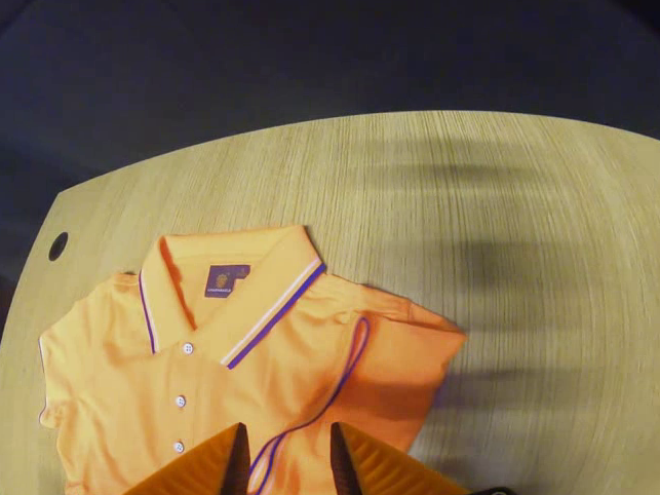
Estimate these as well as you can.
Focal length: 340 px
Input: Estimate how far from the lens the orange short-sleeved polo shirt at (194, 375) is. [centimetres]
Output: 20.9 centimetres.
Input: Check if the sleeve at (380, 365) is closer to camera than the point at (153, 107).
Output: Yes.
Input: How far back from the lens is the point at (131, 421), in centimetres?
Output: 19.9 centimetres.
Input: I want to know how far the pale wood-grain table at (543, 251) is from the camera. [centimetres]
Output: 19.3 centimetres.
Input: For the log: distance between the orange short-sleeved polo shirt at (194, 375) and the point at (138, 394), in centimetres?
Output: 6.5 centimetres.
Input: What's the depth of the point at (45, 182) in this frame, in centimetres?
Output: 42.0 centimetres.
